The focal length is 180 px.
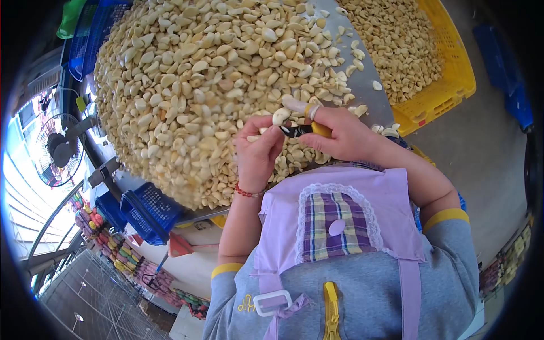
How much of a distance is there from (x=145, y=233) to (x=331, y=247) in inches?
34.45

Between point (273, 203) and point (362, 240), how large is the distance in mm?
126

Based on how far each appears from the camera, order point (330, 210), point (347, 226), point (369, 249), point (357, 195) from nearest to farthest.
point (369, 249)
point (347, 226)
point (330, 210)
point (357, 195)

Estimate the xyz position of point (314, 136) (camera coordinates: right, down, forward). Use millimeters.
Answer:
(56, -48, 225)

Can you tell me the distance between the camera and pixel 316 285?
0.510ft

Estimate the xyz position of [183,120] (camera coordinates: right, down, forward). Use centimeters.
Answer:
(-17.6, -10.3, 30.2)

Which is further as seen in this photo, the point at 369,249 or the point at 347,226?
the point at 347,226

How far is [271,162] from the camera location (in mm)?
297

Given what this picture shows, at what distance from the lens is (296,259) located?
0.488 feet

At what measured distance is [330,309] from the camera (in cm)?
13.5

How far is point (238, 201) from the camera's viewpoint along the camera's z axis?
0.31 metres

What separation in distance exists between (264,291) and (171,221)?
1.739ft

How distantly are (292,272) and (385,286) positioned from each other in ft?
0.34

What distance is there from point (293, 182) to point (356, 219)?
0.426 feet

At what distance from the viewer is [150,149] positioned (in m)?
0.30

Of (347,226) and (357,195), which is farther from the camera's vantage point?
(357,195)

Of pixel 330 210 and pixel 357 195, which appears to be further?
pixel 357 195

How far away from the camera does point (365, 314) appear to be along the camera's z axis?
0.11m

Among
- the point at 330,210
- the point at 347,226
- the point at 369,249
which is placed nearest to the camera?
the point at 369,249

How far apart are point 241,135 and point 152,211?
46.7 centimetres

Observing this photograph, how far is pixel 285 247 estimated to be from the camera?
0.581ft

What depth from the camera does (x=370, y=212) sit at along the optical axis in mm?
174

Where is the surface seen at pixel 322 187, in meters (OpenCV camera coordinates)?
(0.074, 0.023, 0.250)
